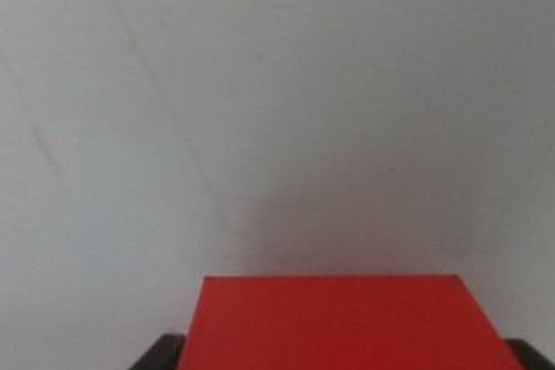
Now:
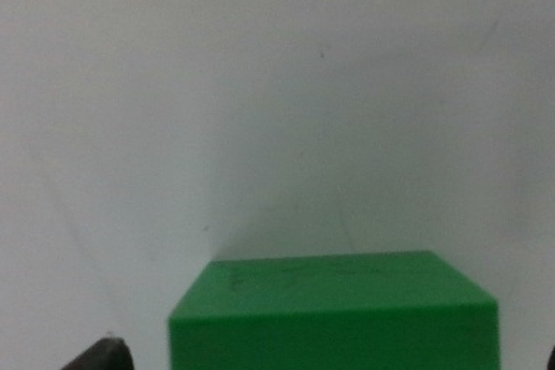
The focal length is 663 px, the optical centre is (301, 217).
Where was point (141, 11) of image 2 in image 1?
out of view
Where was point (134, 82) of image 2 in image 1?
out of view
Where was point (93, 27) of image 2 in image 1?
out of view
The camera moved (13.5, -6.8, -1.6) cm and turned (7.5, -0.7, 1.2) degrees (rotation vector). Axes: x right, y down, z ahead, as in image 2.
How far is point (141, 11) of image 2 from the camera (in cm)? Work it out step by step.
Same point in image 1: out of view, so can't triangulate
Depth ≈ 13.9 cm
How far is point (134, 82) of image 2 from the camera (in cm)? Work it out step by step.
Same point in image 1: out of view, so can't triangulate
Depth ≈ 14.0 cm
